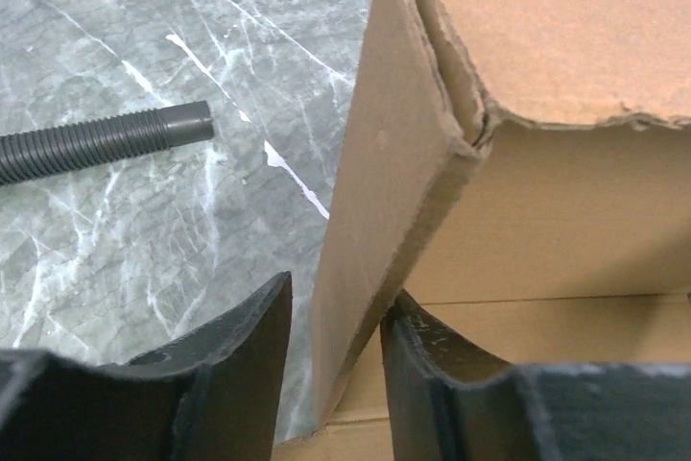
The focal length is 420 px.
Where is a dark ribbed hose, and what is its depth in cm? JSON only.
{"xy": [71, 149], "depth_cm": 22.6}
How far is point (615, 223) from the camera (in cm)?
18.0
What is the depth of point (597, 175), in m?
0.147
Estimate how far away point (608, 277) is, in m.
0.234
